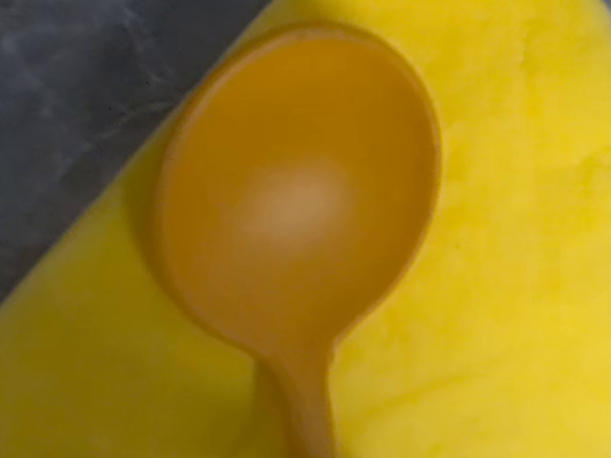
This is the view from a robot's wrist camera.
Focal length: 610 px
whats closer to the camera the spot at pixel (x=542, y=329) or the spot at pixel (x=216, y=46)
The spot at pixel (x=216, y=46)
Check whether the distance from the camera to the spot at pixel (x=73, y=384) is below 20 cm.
Yes
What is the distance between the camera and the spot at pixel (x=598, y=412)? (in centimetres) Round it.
12 cm
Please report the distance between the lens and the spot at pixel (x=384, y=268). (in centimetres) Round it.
9 cm
